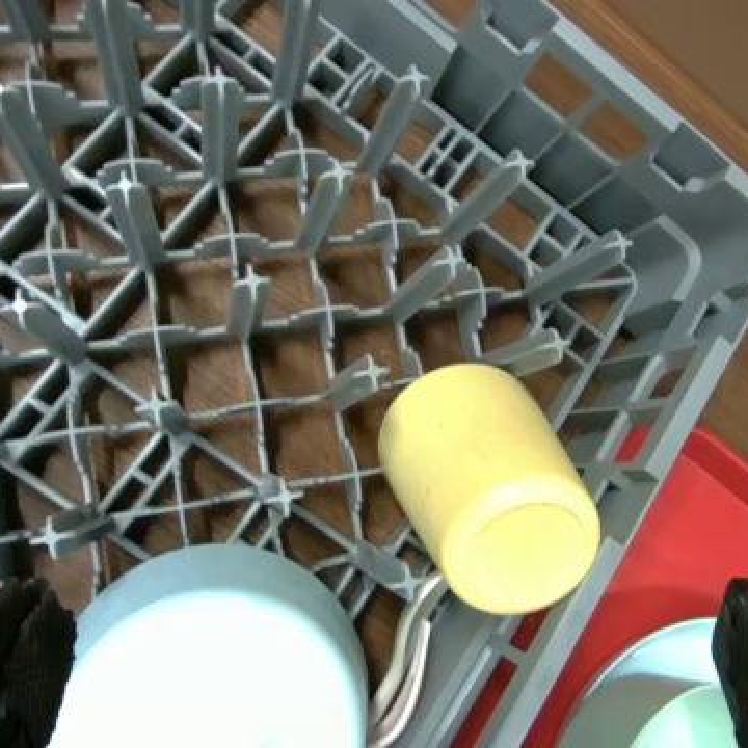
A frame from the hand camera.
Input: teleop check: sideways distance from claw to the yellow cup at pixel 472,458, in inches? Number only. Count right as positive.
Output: +1.1
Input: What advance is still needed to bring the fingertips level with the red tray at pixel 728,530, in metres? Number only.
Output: 0.226
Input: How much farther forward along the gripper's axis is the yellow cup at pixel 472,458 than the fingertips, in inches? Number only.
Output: 5.1
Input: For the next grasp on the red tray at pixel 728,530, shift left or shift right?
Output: right
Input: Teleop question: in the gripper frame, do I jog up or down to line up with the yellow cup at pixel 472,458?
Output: down
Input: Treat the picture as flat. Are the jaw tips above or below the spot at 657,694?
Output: above
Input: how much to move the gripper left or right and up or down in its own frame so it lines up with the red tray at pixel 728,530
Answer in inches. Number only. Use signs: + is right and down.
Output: (+7.3, +6.6)
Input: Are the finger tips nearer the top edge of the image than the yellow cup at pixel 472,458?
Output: no
